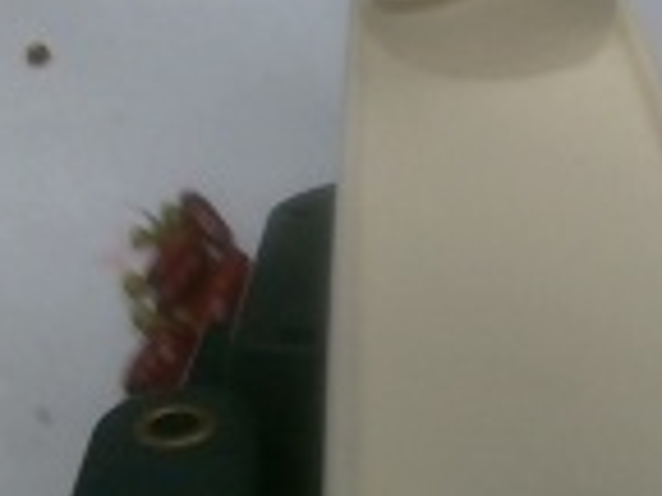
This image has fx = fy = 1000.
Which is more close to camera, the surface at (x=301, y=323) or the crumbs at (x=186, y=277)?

surface at (x=301, y=323)

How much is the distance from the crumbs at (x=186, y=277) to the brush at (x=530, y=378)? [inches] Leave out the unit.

4.7

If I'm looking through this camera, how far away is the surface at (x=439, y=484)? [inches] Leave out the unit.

2.8

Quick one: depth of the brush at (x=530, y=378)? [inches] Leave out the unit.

3.1

